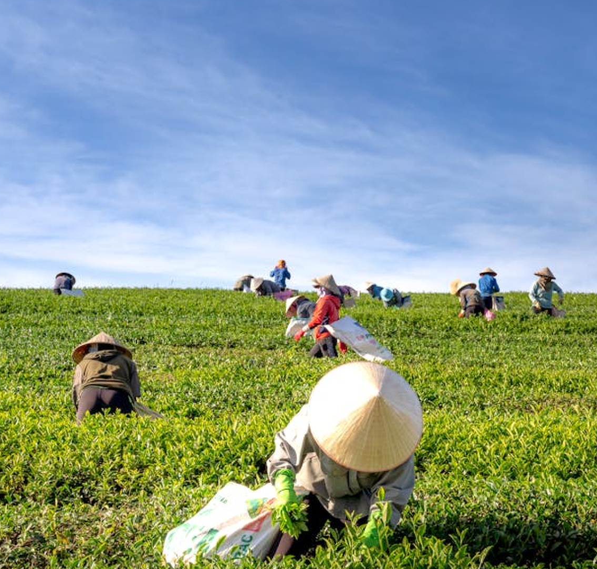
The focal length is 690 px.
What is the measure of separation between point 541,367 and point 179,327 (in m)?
9.56

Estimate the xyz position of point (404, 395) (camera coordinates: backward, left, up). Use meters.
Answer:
(-3.52, -0.54, -0.57)

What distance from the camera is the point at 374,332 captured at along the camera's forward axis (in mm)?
19168

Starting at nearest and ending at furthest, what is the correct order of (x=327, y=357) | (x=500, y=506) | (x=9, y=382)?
(x=500, y=506) < (x=9, y=382) < (x=327, y=357)

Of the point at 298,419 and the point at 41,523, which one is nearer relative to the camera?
the point at 298,419

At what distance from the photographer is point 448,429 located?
7570 mm

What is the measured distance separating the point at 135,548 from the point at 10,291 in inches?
936

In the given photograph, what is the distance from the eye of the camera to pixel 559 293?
21.3m

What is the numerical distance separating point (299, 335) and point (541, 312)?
30.7ft

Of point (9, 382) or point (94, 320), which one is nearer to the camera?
point (9, 382)

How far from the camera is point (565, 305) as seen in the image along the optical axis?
2606 centimetres

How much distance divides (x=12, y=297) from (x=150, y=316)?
601cm

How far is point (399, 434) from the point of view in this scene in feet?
11.4

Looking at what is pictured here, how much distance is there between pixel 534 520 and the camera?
185 inches

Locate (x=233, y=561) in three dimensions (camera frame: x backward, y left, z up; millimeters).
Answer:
(-3928, 369, -1585)

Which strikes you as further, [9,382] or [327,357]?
[327,357]

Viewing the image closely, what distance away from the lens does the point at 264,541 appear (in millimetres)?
4141

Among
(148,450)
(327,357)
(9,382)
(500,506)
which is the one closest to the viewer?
(500,506)

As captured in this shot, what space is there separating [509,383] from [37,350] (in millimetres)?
9572

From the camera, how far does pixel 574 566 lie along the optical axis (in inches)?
158

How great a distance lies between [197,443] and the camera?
6.81 metres

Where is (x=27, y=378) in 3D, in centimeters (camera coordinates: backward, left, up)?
(-1216, 469, -163)

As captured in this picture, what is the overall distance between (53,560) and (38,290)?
81.5 feet
